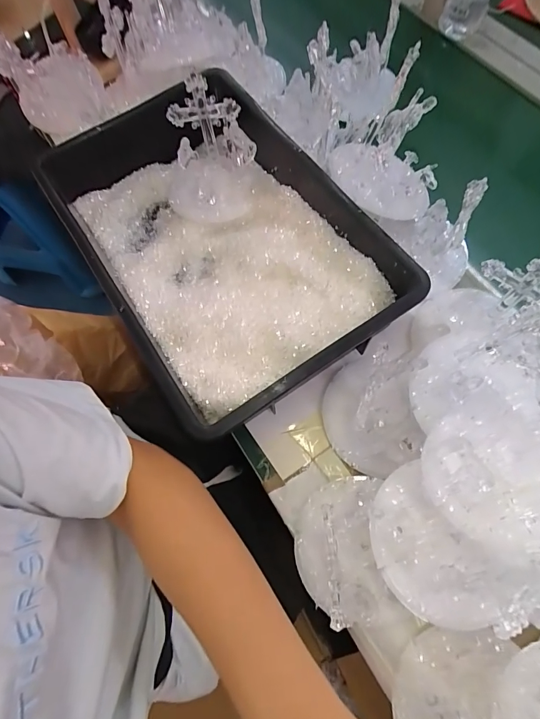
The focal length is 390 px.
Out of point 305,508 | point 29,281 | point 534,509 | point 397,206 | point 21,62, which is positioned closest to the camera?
point 534,509

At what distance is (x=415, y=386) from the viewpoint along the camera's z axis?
1.238 ft

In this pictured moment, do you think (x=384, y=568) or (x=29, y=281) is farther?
(x=29, y=281)

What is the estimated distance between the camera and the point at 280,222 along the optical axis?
477 millimetres

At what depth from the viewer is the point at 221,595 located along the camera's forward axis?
0.881 ft

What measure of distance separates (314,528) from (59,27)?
2.622 ft

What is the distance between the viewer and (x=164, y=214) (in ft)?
1.729

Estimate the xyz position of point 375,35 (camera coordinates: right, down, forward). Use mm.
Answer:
(141, -432, 515)

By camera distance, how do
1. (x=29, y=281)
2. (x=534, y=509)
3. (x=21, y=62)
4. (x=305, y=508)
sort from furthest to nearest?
(x=29, y=281) > (x=21, y=62) > (x=305, y=508) > (x=534, y=509)

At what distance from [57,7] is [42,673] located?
796mm

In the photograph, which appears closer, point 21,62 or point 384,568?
point 384,568

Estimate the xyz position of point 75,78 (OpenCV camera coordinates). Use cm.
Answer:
(-26.1, -37.7, 51.8)

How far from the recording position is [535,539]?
0.823 feet

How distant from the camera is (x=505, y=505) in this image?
0.873 ft

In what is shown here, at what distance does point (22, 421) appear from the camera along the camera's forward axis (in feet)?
0.862

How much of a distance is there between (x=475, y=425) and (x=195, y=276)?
34.8cm

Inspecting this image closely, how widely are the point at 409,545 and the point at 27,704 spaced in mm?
273

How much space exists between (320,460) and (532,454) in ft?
0.630

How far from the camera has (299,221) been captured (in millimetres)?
466

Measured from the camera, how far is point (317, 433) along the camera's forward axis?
0.421 m

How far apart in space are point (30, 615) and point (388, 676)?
29.7 cm

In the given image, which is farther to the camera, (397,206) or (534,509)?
(397,206)

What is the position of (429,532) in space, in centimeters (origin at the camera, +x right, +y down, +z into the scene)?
(13.4, 14.5, 32.4)
